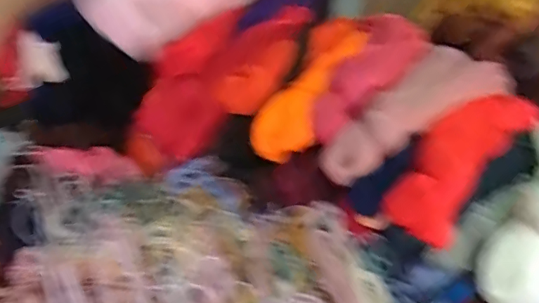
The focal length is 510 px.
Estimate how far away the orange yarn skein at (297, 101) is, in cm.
71.0
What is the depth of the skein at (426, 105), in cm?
69.3
